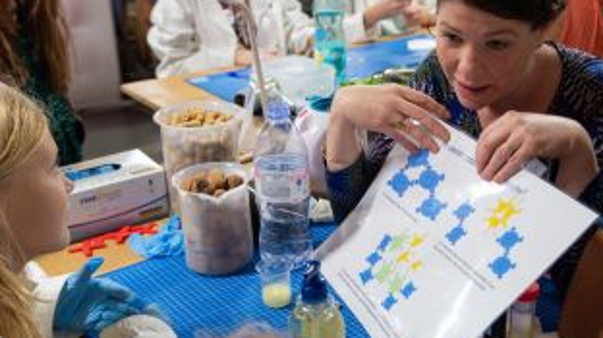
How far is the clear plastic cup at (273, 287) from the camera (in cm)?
139.8
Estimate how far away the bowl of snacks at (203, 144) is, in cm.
174.0
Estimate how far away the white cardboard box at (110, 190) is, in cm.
175.2
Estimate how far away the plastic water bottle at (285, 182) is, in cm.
152.2
